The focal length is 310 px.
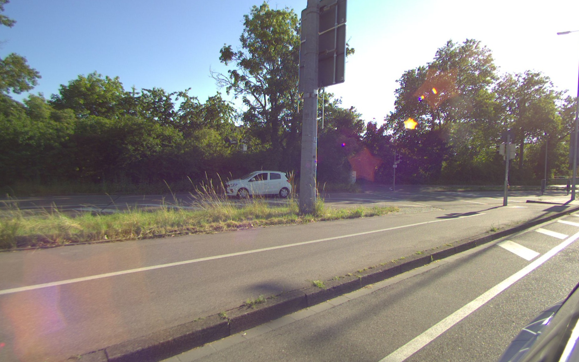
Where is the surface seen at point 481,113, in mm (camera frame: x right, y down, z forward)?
(19763, -6722, 32130)

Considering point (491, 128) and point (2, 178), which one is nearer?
point (2, 178)

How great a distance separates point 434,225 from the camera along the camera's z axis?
837 cm

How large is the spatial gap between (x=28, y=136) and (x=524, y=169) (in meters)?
55.4

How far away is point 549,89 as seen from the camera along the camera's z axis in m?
40.6

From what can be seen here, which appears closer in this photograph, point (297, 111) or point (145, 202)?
point (297, 111)

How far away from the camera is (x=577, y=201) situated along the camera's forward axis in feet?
54.2

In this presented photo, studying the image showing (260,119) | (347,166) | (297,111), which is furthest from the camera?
(347,166)

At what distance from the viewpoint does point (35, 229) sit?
5388 mm

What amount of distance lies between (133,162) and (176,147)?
10.2 ft

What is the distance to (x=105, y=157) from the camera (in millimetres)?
19011

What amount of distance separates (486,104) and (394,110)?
10391mm

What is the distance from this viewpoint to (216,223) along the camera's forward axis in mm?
6890

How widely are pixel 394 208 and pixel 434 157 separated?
27085 millimetres

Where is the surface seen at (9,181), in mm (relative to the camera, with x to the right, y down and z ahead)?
(-15278, 25, 16646)

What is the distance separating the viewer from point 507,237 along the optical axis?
7.63 metres

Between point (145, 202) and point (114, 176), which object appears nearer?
point (145, 202)

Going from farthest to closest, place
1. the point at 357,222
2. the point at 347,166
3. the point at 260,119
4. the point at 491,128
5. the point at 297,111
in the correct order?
the point at 491,128
the point at 347,166
the point at 260,119
the point at 297,111
the point at 357,222

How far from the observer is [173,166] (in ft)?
63.6

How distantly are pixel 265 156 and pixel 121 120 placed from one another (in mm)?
9644

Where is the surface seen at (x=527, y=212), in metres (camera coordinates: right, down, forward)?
(8.86, 1.12, 11.74)

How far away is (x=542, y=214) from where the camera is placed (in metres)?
10.9

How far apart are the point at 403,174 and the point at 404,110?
719cm
